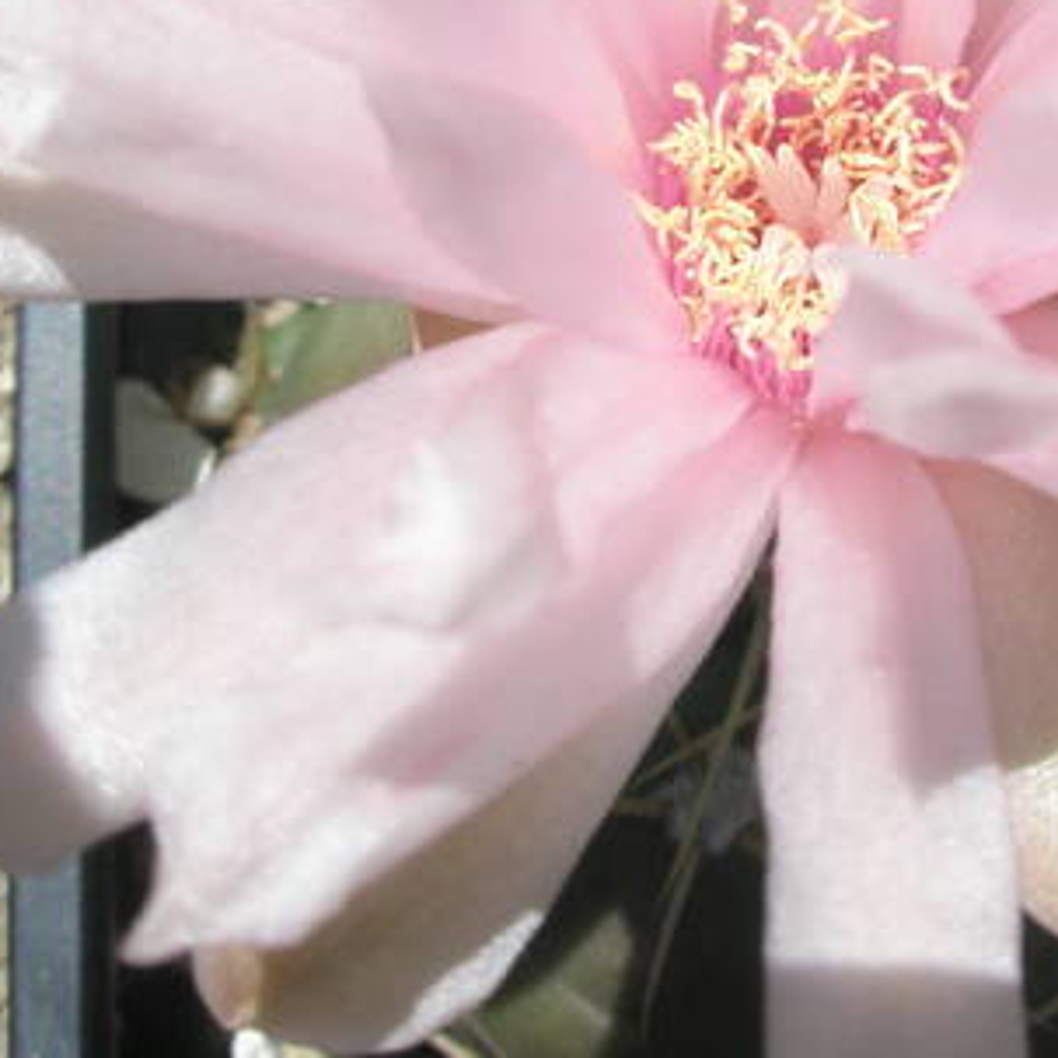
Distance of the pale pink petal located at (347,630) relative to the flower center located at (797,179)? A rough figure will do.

Roughly 3 cm

